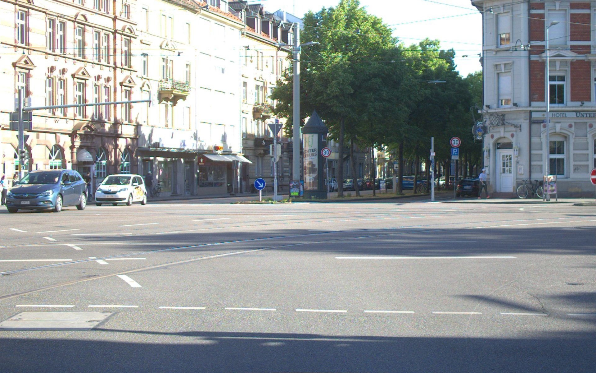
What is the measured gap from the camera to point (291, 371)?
781cm

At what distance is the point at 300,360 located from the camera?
8.27m

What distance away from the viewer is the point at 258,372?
25.5ft

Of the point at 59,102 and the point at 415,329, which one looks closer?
the point at 415,329

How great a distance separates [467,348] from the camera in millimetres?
8934

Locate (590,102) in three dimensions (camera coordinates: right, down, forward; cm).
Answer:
(1589, -432, 5744)

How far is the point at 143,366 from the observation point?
794cm

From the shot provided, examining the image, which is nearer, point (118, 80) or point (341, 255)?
point (341, 255)

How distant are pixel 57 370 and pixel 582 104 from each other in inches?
2084

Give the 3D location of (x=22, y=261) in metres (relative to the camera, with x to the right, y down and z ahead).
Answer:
(-4.16, 1.19, 16.18)

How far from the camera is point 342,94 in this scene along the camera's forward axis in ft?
221

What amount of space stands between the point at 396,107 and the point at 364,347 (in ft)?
199

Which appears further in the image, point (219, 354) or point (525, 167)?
point (525, 167)

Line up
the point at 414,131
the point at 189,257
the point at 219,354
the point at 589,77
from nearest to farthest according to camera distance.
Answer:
the point at 219,354
the point at 189,257
the point at 589,77
the point at 414,131

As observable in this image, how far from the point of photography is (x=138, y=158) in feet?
250

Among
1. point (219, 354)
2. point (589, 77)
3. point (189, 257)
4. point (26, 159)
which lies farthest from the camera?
point (26, 159)

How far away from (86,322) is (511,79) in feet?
169

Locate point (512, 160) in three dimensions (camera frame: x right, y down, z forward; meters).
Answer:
(12.02, -1.23, 59.17)

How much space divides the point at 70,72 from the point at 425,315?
58233 mm

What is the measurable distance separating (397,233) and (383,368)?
14818 millimetres

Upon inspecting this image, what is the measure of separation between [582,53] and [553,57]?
1567 millimetres

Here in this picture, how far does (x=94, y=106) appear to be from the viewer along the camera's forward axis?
228 feet

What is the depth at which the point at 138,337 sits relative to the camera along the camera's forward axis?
29.6 feet
